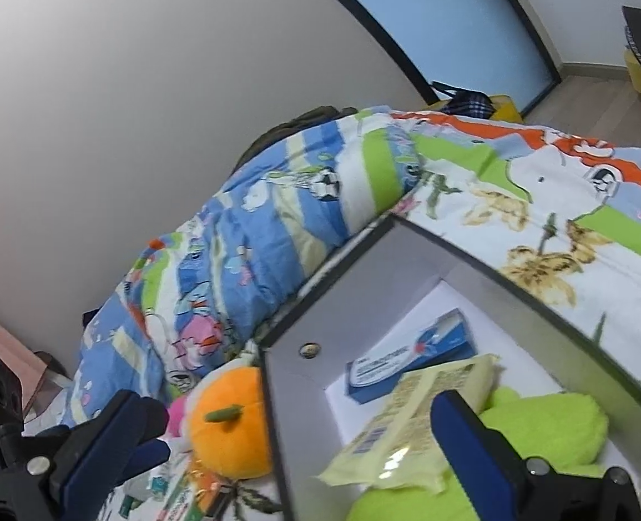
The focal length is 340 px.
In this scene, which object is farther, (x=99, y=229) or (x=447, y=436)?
(x=99, y=229)

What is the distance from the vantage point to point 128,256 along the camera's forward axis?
4.180ft

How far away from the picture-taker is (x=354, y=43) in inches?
44.63

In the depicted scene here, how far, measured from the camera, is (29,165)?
100.7 centimetres

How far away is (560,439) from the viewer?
0.135 meters

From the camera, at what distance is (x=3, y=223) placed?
104.7 cm

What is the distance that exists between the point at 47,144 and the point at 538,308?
1.577 metres

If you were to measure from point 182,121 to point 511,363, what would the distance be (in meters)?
1.264

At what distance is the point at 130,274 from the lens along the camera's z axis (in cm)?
96.6

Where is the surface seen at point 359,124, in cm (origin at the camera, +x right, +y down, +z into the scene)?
(10.4, -34.6, 81.4)

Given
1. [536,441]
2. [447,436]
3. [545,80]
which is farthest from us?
[545,80]

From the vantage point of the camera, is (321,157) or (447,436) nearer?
(447,436)

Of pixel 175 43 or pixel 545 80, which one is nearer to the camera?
pixel 175 43

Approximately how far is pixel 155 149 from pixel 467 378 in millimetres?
1284

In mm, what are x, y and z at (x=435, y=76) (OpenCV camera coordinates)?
(498, -787, 1239)

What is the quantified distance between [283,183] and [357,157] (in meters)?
0.142

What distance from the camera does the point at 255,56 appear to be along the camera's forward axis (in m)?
1.088

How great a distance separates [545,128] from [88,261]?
1601mm

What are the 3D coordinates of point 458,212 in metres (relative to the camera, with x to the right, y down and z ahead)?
(0.186, -0.067, 0.430)

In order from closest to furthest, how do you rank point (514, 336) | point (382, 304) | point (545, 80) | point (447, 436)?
point (447, 436) < point (514, 336) < point (382, 304) < point (545, 80)

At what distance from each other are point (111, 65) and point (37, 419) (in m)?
1.610

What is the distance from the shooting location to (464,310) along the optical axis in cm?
32.8

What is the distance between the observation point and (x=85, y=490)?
54mm
